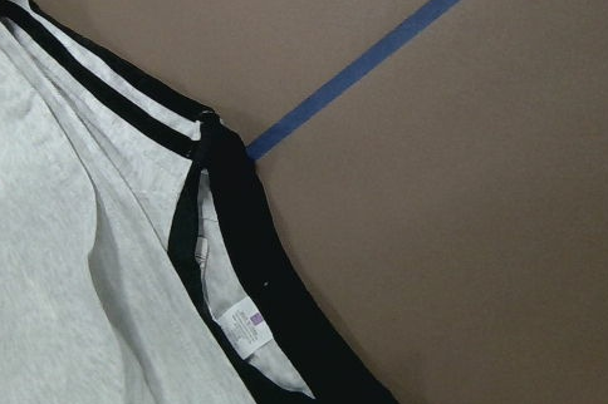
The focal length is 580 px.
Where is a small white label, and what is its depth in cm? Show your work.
Pixel: (244, 325)
Opposite edges: (231, 306), (258, 346)
Apparent size = √((258 − 231)² + (346 − 306)²) = 48 px
Real size ≈ 2.5 cm
Depth = focal length × real size / apparent size = 580 × 2.5 / 48 = 30.2 cm
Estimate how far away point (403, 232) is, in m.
0.280
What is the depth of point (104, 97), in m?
0.344
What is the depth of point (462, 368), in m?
0.264
